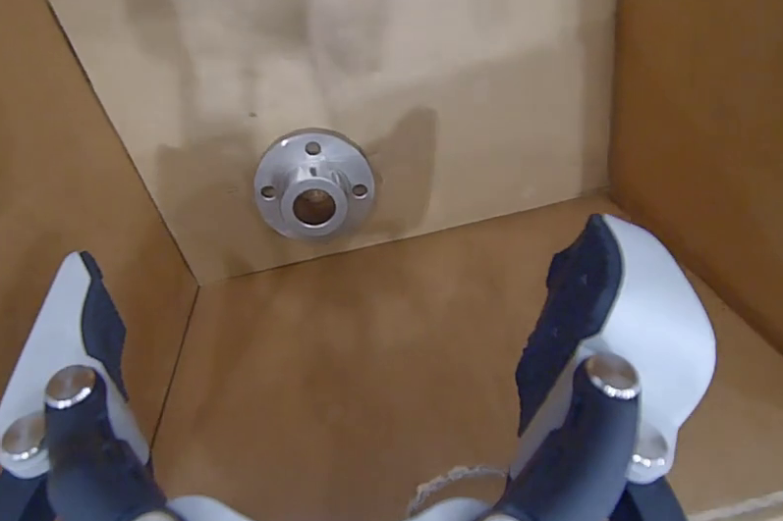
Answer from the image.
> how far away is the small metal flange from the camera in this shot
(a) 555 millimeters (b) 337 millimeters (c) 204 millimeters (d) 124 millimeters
(c) 204 millimeters
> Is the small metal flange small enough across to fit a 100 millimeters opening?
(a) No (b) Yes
(b) Yes
